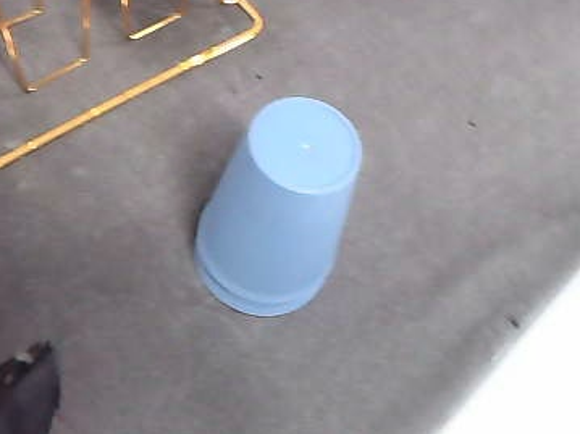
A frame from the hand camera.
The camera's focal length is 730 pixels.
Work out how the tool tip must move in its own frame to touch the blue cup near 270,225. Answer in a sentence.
The TCP reaches the blue cup near 270,225 after a tool-frame translation of 3.4 cm left, 7.8 cm down and 23.6 cm forward.
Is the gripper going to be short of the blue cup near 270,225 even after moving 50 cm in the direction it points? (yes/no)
no
